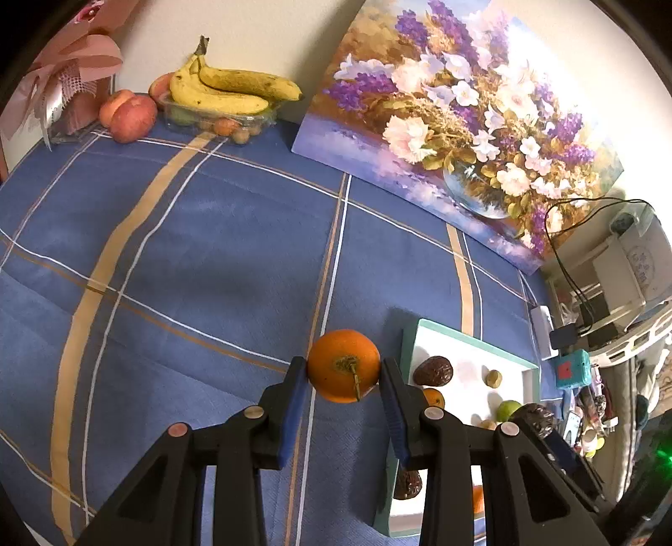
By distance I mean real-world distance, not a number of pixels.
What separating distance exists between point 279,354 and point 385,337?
0.114 m

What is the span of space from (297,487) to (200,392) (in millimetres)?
113

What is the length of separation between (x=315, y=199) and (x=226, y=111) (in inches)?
7.15

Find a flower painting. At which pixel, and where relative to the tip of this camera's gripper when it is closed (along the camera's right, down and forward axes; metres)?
(458, 114), offset (0.170, -0.293, 0.142)

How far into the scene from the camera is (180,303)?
197mm

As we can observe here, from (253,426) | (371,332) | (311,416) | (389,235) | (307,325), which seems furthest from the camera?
(389,235)

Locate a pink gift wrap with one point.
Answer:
[72, 84]

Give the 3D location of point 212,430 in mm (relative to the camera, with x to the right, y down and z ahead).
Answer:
(-41, 44, 68)

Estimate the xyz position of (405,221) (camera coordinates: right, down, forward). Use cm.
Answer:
(9.8, -11.0, 36.6)

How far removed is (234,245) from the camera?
240 mm

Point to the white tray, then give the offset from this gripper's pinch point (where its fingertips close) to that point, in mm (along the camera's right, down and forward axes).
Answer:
[437,338], offset (117, 17, 159)

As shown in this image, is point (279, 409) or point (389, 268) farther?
point (389, 268)

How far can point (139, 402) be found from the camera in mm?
148

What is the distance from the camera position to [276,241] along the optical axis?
26.2 centimetres

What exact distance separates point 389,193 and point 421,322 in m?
0.225

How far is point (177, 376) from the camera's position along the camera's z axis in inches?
6.77

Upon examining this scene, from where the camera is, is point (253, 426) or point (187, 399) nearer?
point (253, 426)

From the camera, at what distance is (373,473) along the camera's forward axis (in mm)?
200

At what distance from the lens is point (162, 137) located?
0.842 ft

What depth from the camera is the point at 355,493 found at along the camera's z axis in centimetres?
18.6
